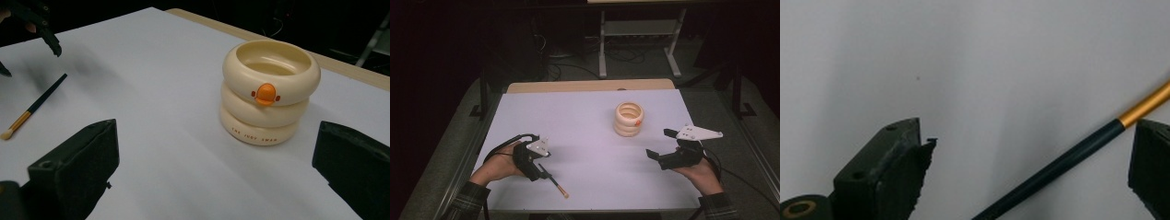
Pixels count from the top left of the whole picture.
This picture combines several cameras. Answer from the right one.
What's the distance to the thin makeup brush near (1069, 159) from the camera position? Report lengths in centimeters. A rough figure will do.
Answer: Approximately 15 centimeters.
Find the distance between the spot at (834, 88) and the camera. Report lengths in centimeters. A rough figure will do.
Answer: 17 centimeters or so.
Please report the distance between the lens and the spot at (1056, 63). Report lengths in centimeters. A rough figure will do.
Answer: I'd estimate 16 centimeters.
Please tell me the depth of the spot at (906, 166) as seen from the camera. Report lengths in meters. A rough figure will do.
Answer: Roughly 0.09 meters.
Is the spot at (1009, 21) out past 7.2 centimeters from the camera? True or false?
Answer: True
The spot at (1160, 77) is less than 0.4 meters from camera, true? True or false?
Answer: True
